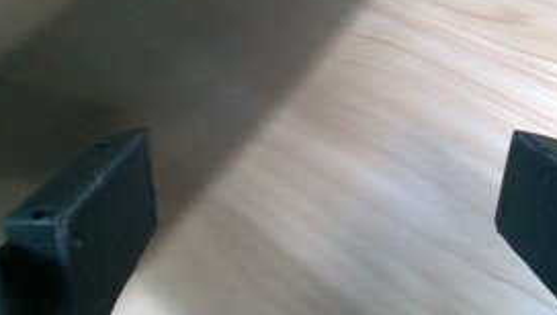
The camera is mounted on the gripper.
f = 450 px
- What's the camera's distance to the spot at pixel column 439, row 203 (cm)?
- ~14.7 centimeters
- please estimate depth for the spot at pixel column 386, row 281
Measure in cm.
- ~13.8 centimeters
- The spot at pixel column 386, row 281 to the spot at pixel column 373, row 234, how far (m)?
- ~0.015 meters
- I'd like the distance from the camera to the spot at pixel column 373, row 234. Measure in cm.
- ~14.5 centimeters
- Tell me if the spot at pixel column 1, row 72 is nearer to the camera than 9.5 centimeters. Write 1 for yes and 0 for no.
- 0
